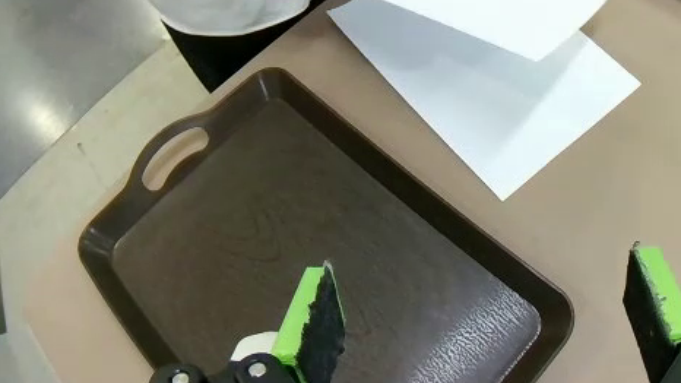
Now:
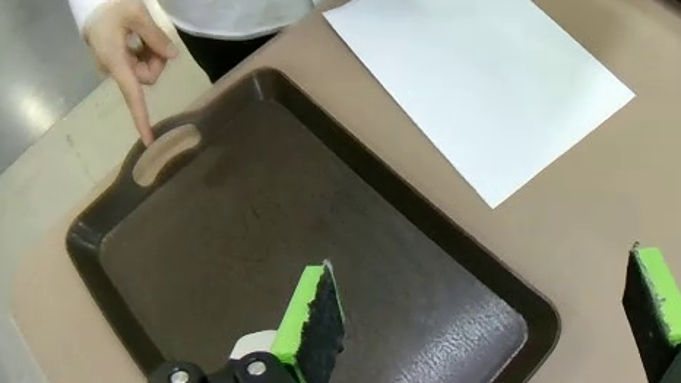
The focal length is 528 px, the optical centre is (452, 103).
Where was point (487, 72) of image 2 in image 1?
[493, 65]
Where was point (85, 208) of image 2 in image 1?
[96, 215]
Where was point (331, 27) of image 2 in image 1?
[335, 25]
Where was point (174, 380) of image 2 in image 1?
[175, 382]
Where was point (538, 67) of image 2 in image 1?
[544, 59]
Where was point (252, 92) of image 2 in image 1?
[257, 93]
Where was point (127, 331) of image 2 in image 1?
[142, 335]
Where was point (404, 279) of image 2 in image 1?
[415, 275]
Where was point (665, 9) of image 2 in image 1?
out of view
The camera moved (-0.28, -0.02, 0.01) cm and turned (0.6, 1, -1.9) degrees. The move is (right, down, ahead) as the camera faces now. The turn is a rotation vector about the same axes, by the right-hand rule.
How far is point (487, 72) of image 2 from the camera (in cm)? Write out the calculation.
In image 1: (493, 65)
Lens distortion: small
With the camera's turn undone = (493, 65) rotated by (-0.6, -1, 1.9) degrees = (485, 72)
Parallax in x = 485 - 487 = -2 px, too small to triangulate
Depth ≈ 56.7 cm
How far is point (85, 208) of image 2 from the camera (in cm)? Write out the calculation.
In image 1: (96, 215)
Lens distortion: too large to triangulate
Depth ≈ 41.6 cm
